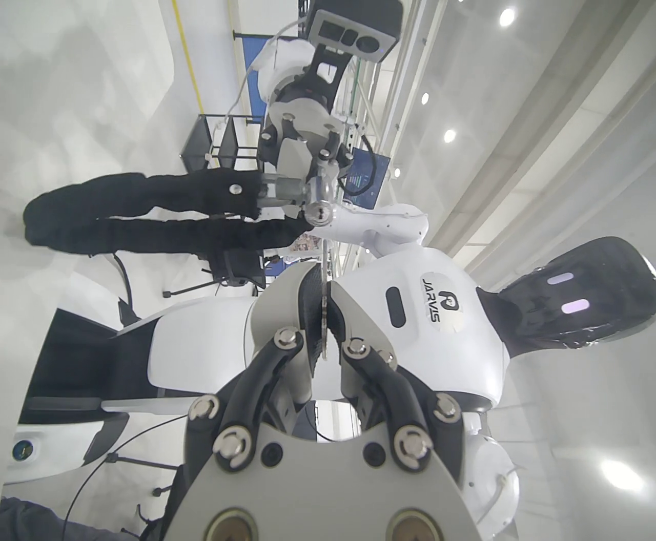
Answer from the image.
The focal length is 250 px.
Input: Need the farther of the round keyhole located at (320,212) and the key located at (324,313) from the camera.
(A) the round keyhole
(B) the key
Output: A
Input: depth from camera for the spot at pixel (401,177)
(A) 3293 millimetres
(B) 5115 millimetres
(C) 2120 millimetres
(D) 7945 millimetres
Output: B
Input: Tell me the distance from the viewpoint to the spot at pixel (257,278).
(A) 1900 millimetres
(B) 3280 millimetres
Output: A
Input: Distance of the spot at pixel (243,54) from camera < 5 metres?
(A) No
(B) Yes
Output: B
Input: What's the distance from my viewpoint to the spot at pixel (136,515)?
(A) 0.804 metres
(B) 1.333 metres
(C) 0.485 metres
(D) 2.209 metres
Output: B
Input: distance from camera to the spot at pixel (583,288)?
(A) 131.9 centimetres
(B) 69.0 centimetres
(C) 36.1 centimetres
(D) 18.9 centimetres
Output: C
